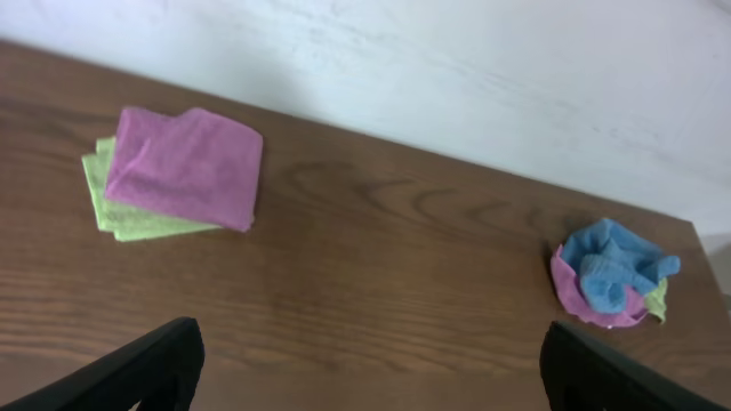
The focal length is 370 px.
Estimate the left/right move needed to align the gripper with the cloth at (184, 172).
About 198 mm to the left, I think.

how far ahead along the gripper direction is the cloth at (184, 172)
About 301 mm along the axis.

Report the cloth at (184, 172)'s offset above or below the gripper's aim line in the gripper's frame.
It's 71 mm down in the gripper's frame.

